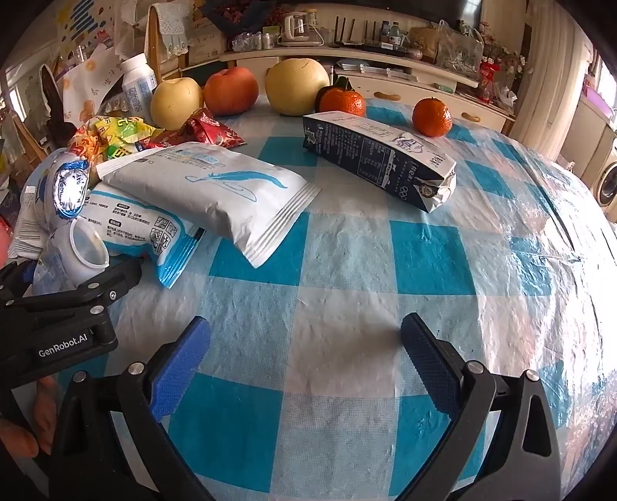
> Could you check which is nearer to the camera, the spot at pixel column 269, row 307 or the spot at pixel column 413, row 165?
spot at pixel column 269, row 307
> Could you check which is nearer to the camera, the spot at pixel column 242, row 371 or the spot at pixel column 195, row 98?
spot at pixel column 242, row 371
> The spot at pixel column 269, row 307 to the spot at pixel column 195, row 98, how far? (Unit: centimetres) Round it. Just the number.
29
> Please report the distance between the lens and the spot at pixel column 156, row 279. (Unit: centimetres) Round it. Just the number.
13
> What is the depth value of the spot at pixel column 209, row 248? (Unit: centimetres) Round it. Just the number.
15
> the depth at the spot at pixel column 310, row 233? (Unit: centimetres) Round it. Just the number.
15
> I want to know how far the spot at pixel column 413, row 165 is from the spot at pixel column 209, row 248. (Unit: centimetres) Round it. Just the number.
15
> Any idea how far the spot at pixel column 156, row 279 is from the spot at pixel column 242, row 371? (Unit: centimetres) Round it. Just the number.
8
